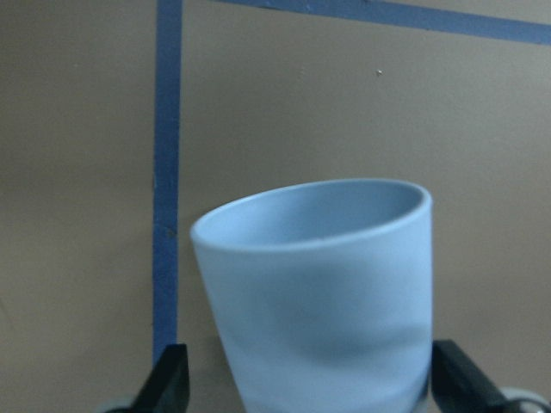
**Question:** left/right + up/down from the gripper's centerline to the cup
I need it in mm. Use signs: + is right and up.
**Answer:** (2, 39)

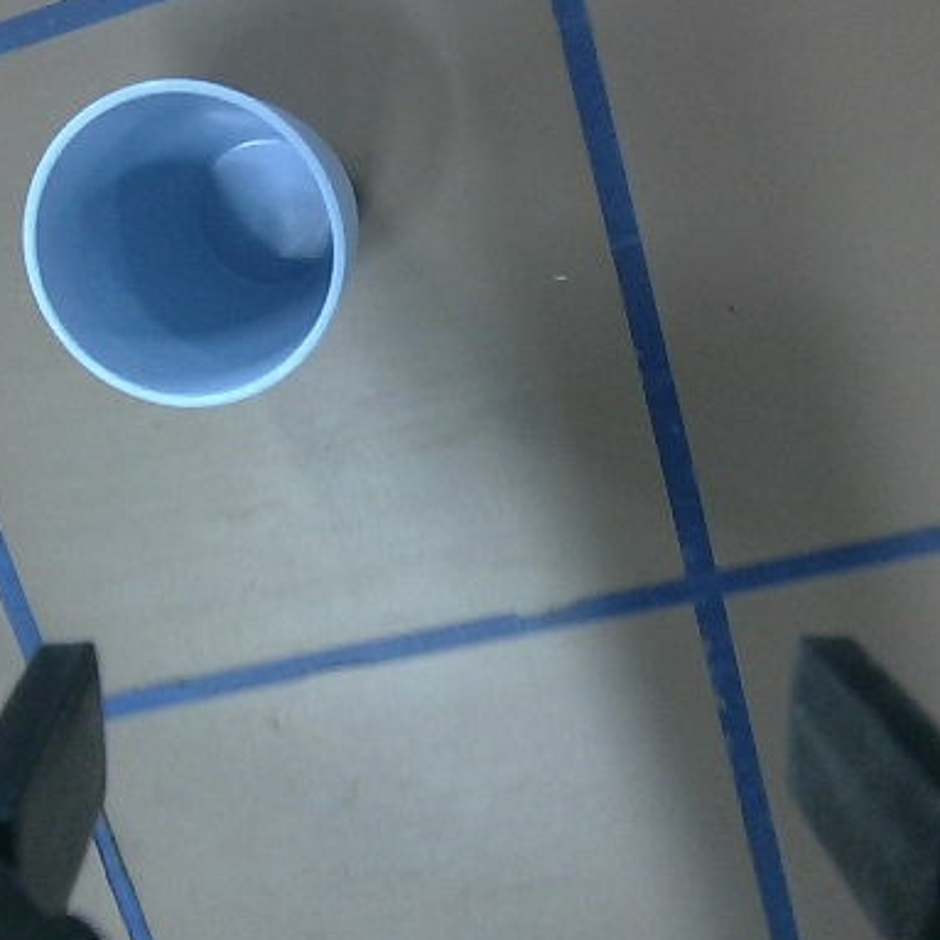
**Question:** left/right + up/down from the gripper's centerline to the cup
I need it in mm. Positive means right and up.
**Answer:** (-71, 47)

